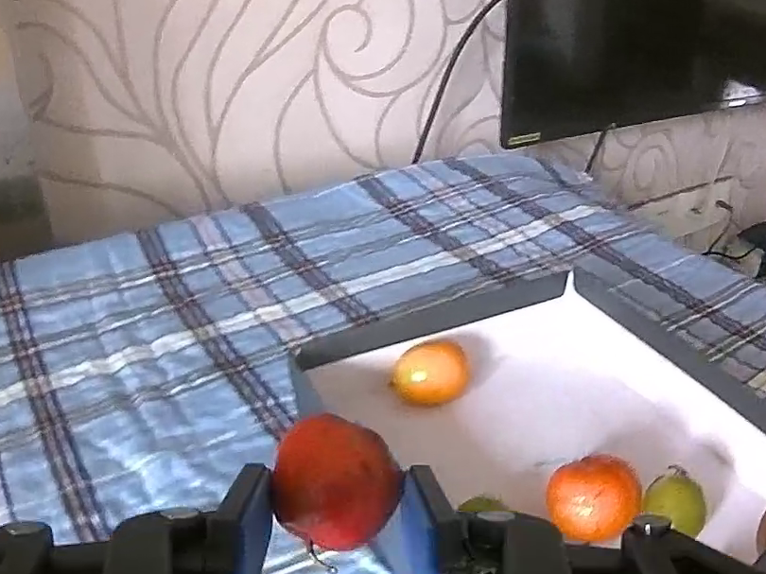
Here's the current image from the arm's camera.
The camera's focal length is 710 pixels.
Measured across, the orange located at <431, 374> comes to four centimetres.
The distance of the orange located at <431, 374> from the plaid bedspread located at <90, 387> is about nineteen centimetres.
